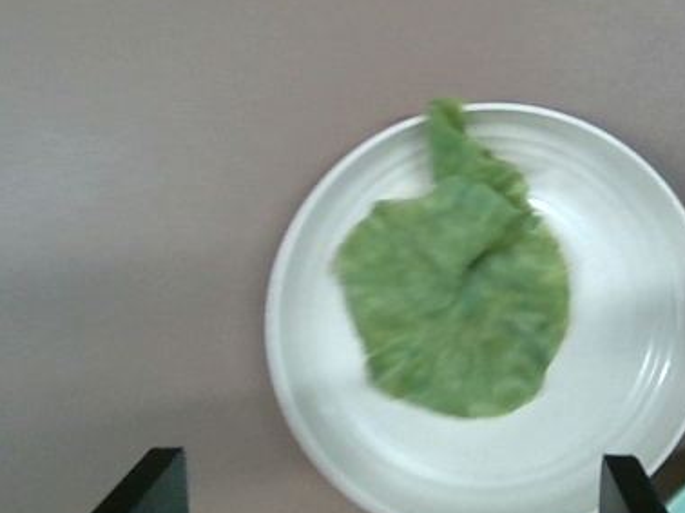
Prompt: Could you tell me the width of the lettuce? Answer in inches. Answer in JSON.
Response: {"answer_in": 4.1}

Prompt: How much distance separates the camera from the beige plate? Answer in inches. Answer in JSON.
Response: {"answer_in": 12.7}

